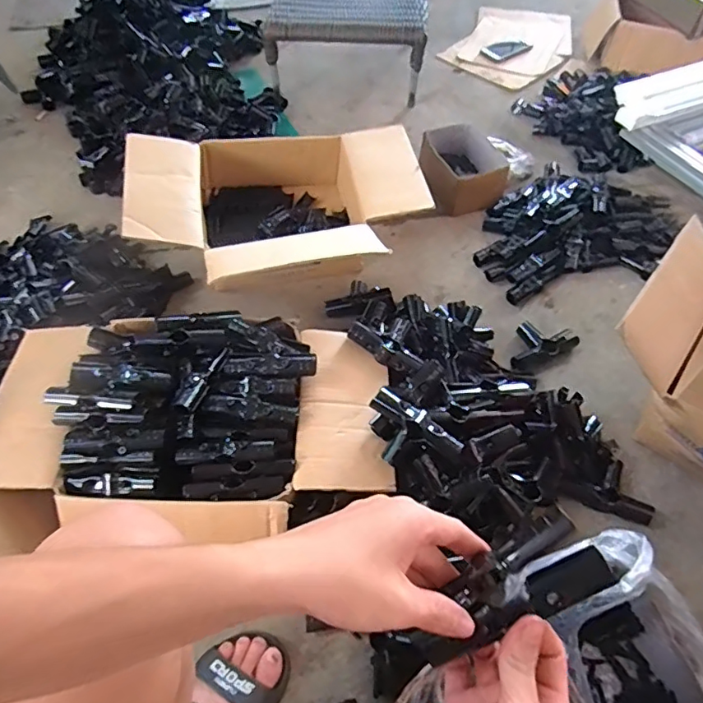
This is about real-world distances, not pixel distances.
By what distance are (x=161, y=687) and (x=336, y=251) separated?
0.672 m

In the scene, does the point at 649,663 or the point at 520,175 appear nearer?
the point at 649,663

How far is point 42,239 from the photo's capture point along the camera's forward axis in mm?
1073

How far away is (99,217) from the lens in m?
1.178

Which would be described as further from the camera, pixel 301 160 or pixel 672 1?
pixel 672 1

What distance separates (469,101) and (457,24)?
636mm

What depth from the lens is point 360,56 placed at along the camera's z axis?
1642mm

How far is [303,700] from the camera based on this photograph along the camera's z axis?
2.201 ft

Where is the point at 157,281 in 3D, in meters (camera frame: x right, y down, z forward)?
(-0.377, -0.136, 1.014)

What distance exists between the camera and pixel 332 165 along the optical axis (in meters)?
1.192

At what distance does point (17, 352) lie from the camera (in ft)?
2.696

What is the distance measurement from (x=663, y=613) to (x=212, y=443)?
0.606 m

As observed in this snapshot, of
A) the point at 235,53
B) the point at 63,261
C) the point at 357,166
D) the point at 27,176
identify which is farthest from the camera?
the point at 235,53

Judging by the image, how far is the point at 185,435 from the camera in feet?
2.343

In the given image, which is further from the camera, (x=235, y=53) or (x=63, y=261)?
(x=235, y=53)

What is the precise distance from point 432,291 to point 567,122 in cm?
72.7

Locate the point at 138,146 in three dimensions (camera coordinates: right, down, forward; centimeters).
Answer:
(-40.4, -38.8, 98.7)

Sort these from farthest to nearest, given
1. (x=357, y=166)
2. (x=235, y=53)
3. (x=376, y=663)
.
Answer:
1. (x=235, y=53)
2. (x=357, y=166)
3. (x=376, y=663)

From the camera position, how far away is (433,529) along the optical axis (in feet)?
1.131

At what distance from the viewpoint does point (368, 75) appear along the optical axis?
1686 millimetres

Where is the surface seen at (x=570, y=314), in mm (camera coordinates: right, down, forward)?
(436, -74, 1072)

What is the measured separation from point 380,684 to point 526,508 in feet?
0.967

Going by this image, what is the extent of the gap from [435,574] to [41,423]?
61.4 cm
